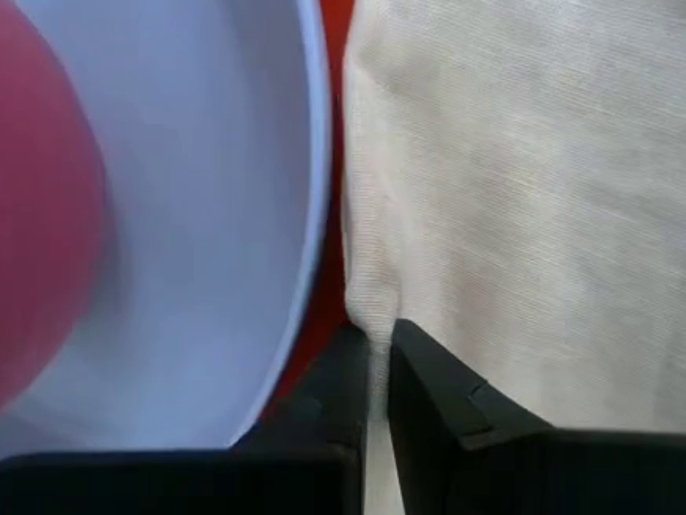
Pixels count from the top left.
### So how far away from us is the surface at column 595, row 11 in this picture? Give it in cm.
roughly 10.4 centimeters

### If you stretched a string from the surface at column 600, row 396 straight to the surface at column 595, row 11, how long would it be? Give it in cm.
roughly 8.4 centimeters

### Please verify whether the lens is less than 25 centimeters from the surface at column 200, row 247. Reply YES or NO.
YES

